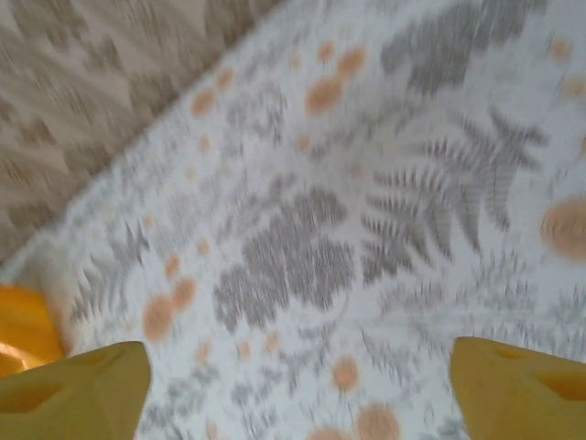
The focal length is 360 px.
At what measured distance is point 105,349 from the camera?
8.5cm

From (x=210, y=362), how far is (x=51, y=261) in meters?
0.359

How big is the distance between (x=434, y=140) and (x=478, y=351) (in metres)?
0.225

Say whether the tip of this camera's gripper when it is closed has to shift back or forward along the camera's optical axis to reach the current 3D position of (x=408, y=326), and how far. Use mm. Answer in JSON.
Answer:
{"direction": "forward", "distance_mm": 148}

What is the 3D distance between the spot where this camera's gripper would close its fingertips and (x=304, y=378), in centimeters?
19.3

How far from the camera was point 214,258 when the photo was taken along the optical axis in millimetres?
354

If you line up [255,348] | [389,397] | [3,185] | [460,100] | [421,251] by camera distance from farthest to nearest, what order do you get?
[3,185] → [255,348] → [460,100] → [421,251] → [389,397]

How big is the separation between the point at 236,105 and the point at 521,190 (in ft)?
1.004

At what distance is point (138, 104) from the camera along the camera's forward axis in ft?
1.589

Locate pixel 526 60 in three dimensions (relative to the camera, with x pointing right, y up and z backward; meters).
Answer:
(0.169, 0.116, -0.259)

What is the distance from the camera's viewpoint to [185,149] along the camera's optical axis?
1.444 feet

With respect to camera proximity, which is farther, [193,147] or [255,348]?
[193,147]

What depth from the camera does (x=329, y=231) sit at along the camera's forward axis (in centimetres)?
29.8

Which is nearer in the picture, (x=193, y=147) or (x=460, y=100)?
(x=460, y=100)

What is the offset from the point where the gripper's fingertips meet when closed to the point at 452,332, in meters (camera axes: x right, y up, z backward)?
(0.099, -0.036, -0.133)

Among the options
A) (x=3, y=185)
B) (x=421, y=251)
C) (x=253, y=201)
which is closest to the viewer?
(x=421, y=251)

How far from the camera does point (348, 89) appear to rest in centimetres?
33.7

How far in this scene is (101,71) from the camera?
436 millimetres

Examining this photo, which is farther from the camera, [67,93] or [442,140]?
[67,93]

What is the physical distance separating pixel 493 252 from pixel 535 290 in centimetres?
3.2

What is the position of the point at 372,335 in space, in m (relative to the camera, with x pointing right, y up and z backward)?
(0.054, -0.081, -0.252)

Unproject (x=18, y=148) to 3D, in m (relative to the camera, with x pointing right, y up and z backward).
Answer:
(-0.366, 0.093, -0.467)

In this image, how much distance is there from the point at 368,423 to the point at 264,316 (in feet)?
0.375

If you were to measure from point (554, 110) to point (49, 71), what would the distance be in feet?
1.656

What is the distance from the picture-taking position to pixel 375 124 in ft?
1.011

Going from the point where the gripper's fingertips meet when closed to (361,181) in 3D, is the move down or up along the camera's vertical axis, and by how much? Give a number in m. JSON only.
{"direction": "up", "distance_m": 0.068}

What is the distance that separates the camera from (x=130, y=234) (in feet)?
1.451
